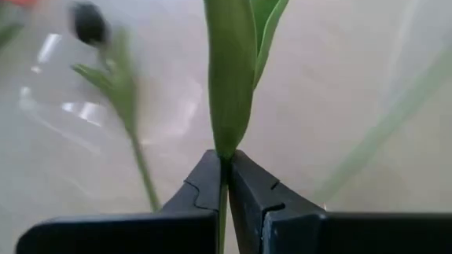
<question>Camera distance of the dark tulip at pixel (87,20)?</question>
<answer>265 millimeters.</answer>
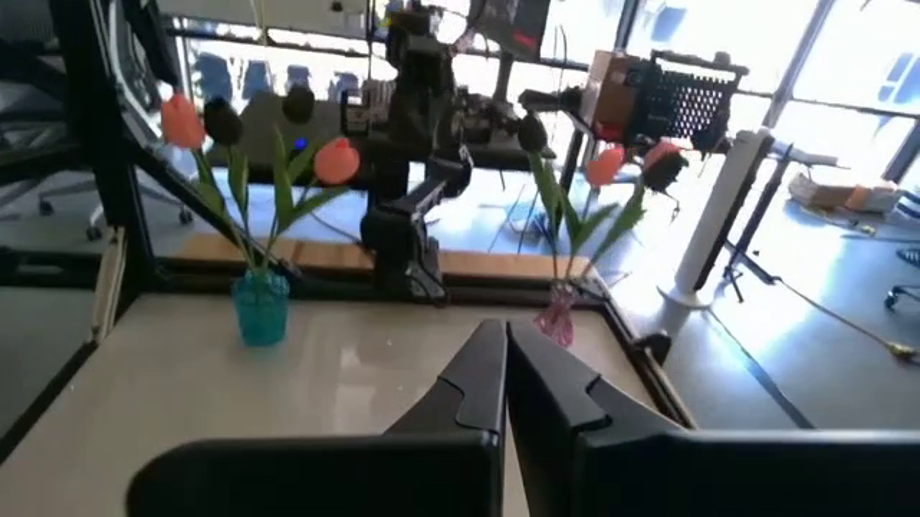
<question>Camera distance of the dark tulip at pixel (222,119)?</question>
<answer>425 millimeters.</answer>
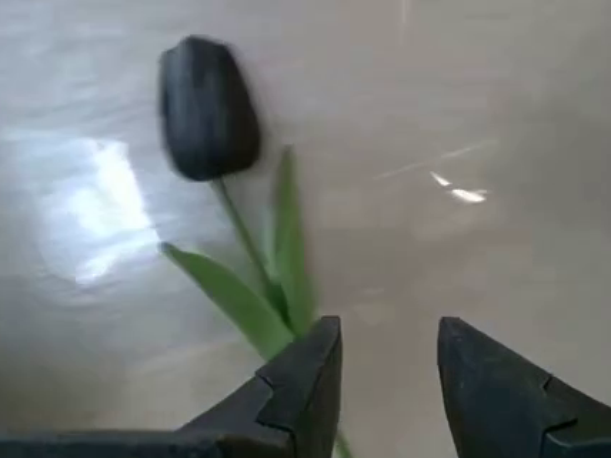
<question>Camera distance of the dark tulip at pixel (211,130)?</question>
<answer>160 millimeters.</answer>
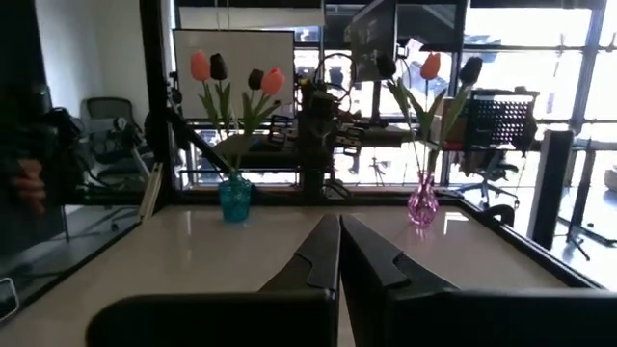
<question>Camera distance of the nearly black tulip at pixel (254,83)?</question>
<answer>663 millimeters.</answer>
